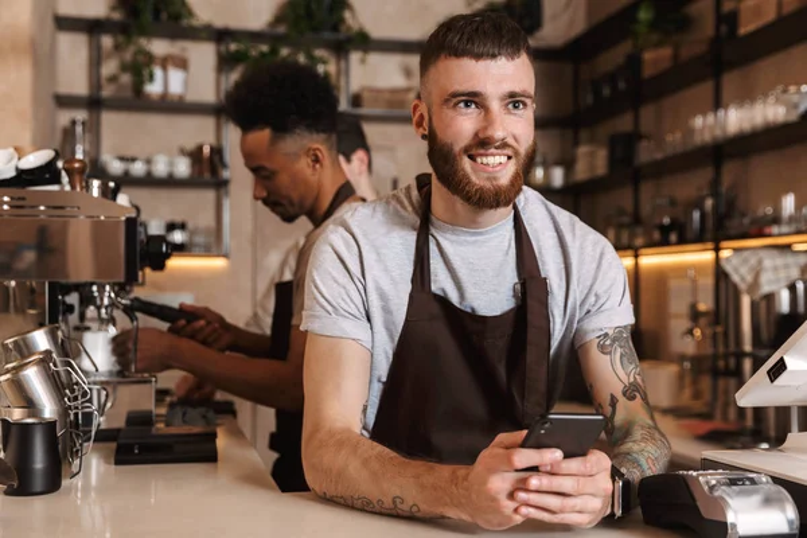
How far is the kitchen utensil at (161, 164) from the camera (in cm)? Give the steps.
Edges: (160, 153), (160, 178)
Actual size ~ 14.0 cm
Size in pixels = 178 - 153 = 25 px
Focal length ~ 930 px
Distance from the camera = focal length * actual size / size in pixels = 930 * 14.0 / 25 = 520.8 cm
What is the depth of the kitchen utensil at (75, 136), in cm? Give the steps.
Edges: (78, 116), (74, 158)
Actual size ~ 23.5 cm
Size in pixels = sqrt((78 - 74)**2 + (158 - 116)**2) = 42 px
Distance from the camera = focal length * actual size / size in pixels = 930 * 23.5 / 42 = 520.4 cm
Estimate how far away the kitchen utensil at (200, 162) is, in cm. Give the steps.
Edges: (180, 152), (222, 152)
Actual size ~ 24.6 cm
Size in pixels = 222 - 180 = 42 px
Distance from the camera = focal length * actual size / size in pixels = 930 * 24.6 / 42 = 544.7 cm
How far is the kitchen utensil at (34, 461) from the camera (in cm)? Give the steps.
Edges: (30, 418), (30, 495)
Actual size ~ 12.1 cm
Size in pixels = 495 - 418 = 77 px
Distance from the camera = focal length * actual size / size in pixels = 930 * 12.1 / 77 = 146.1 cm
